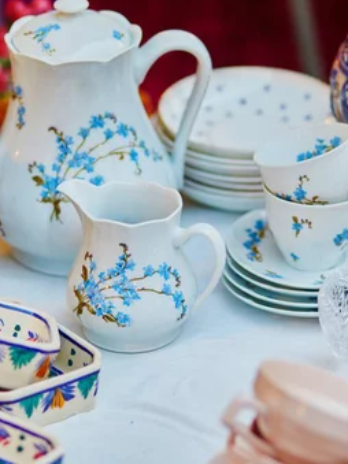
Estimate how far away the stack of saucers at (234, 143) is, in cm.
123.4
